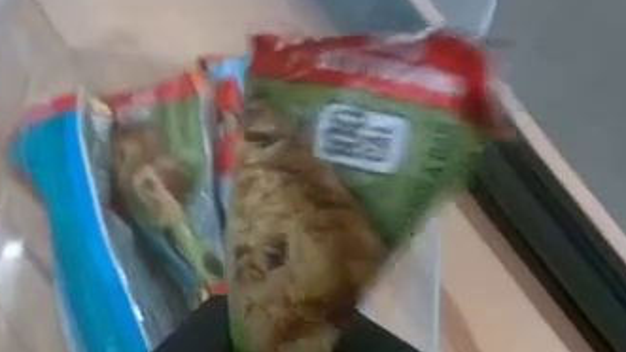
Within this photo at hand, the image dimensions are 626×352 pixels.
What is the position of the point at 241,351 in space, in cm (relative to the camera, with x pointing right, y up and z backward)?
(-1.0, -2.3, -8.0)

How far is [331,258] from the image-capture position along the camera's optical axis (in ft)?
0.250

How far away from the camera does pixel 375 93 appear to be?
0.245 feet

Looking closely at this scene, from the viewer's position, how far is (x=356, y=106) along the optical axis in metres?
0.075

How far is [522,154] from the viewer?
0.241 metres

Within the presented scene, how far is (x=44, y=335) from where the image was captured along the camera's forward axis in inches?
7.33

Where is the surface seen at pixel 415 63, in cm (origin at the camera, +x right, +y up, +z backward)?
(1.2, 1.3, -7.6)

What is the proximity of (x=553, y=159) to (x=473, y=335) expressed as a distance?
72mm

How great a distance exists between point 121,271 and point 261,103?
10.8 cm

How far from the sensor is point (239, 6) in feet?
0.815

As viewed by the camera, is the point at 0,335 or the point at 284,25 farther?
the point at 284,25

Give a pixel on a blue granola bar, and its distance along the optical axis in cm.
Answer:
[324,201], 7.6 cm

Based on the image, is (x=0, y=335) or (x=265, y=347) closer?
(x=265, y=347)

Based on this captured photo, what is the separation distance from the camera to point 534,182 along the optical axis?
9.42 inches

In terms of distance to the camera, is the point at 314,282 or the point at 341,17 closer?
the point at 314,282

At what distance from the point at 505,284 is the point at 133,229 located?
14.3 cm

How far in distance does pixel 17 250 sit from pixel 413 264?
140 mm

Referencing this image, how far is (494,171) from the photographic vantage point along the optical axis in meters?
0.239
